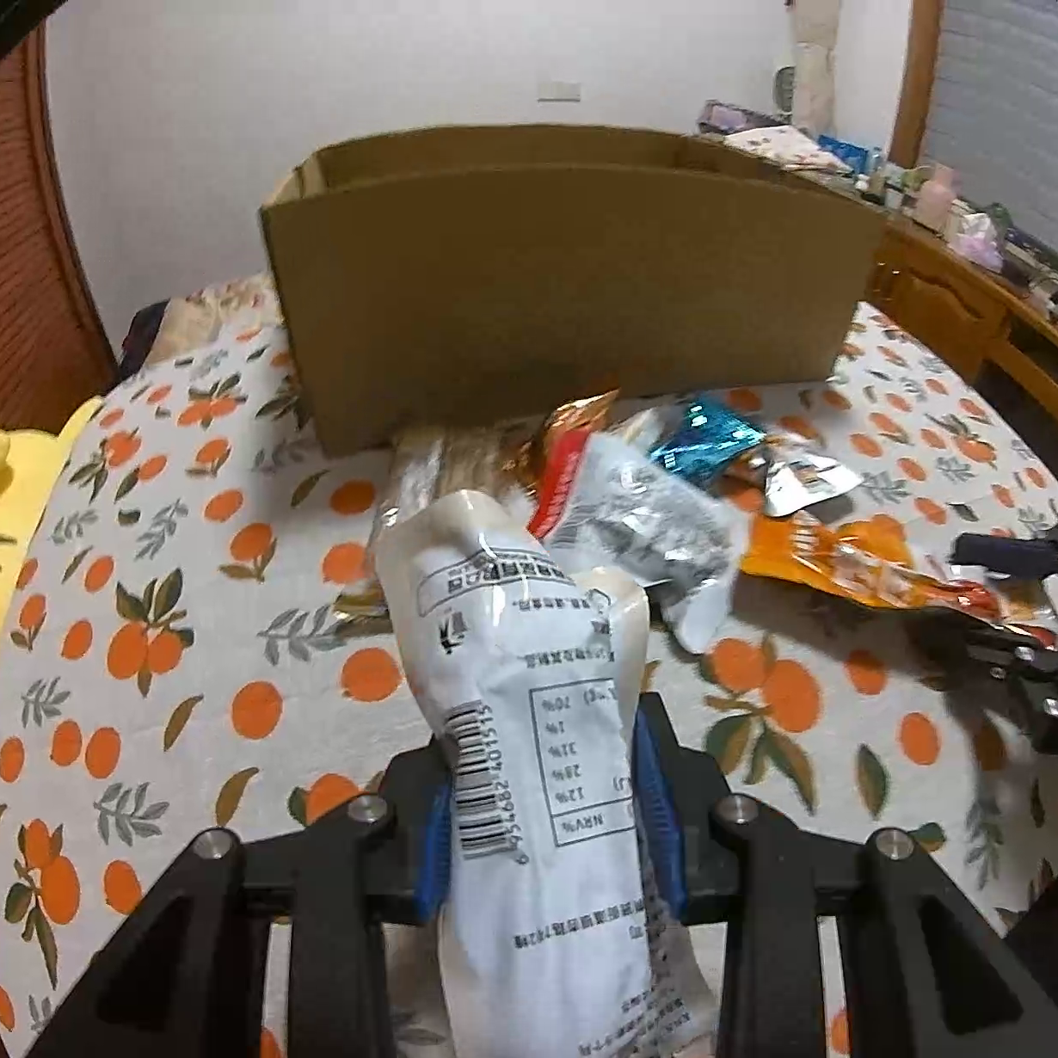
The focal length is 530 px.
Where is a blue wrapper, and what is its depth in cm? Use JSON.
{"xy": [709, 436], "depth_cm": 21.8}
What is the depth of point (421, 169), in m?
0.299
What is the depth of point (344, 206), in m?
0.139
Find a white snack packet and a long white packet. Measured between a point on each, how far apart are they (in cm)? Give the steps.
White snack packet: pixel (608, 507), depth ≈ 18.4 cm
Long white packet: pixel (561, 1018), depth ≈ 6.2 cm
Offset in the image plane ≈ 9.5 cm
Depth offset = 18.4 - 6.2 = 12.2 cm
Straight-line distance = √(offset in the image plane² + depth offset²) = √(9.5² + 12.2²) = 15.5 cm
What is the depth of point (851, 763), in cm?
15.0
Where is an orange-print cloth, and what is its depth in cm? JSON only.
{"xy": [178, 685], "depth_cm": 15.2}
